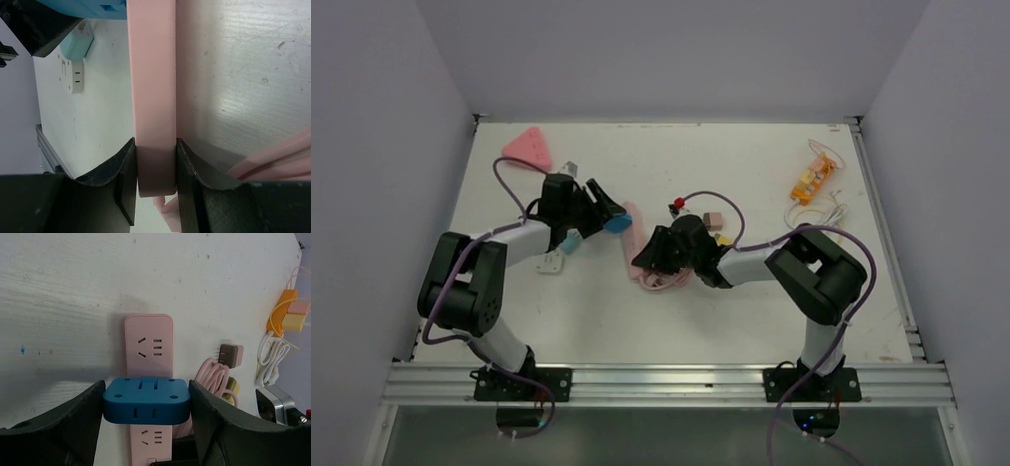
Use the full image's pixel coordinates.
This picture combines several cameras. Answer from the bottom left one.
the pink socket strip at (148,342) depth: 16.9 cm
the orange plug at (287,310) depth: 48.7 cm
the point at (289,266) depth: 53.6 cm
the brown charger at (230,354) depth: 32.5 cm
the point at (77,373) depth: 16.3 cm
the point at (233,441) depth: 6.3 cm
